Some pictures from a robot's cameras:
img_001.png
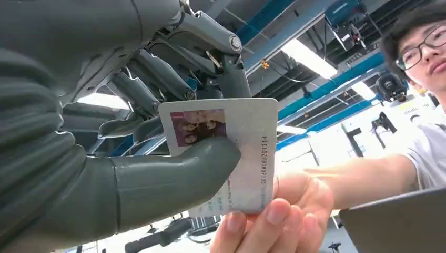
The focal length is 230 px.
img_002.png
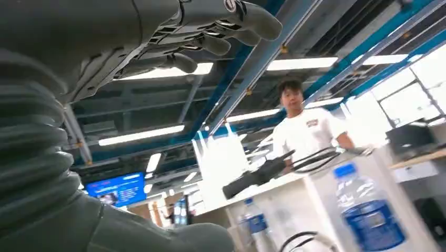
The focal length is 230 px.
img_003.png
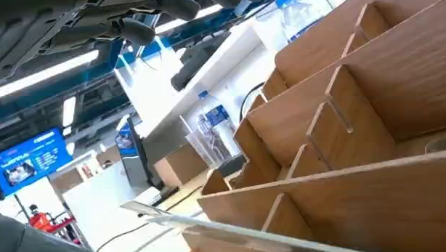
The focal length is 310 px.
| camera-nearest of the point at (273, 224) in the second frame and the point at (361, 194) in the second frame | the point at (361, 194) in the second frame |
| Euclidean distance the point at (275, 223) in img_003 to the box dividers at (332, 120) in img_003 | 6 centimeters |
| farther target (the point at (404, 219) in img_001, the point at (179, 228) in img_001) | the point at (179, 228) in img_001 |
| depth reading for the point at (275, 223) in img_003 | 13 centimeters |
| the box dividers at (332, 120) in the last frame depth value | 15 centimeters |
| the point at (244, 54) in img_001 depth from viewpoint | 257 centimeters |
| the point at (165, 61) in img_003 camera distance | 446 centimeters |
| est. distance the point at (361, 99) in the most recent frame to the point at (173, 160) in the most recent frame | 104 centimeters |
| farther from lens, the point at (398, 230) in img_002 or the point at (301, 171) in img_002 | the point at (301, 171) in img_002 |
